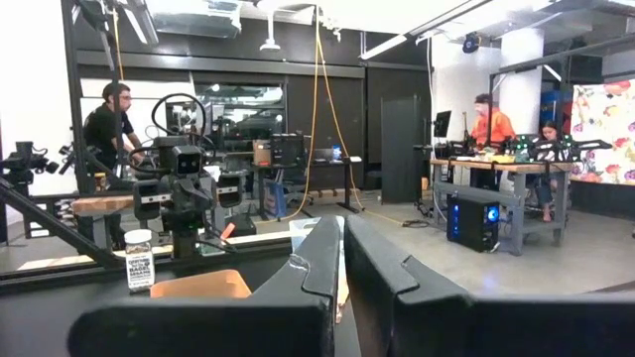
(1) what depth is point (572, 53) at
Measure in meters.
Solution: 4.578 m, roughly.
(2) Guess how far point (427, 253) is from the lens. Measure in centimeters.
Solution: Point (427, 253) sits about 318.2 cm away.
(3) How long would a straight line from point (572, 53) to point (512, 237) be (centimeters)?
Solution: approx 328.9 cm
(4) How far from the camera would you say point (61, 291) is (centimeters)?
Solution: Close to 60.6 cm.
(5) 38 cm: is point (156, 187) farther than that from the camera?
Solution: Yep
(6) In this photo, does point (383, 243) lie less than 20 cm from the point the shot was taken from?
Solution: Yep
